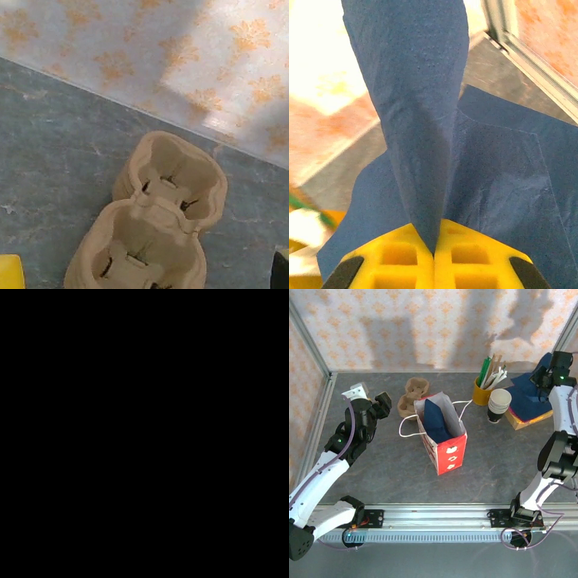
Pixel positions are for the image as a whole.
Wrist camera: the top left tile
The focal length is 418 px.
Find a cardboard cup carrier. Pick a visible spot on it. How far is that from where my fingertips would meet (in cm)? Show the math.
Where the fingertips would meet: pixel (146, 273), depth ~ 9.4 cm
Cardboard cup carrier: pixel (146, 256), depth ~ 38.8 cm
Ahead = object depth - fingertip depth = 38.8 - 9.4 = 29.4 cm
Right of the fingertips ~ 0.4 cm
Down from the fingertips ~ 9.3 cm
Distance = sqrt(ahead**2 + right**2 + down**2) = sqrt(29.4**2 + 0.4**2 + 9.3**2) = 30.8 cm
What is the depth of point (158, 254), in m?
0.39
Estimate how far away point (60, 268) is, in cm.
40.1
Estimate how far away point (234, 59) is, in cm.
57.0
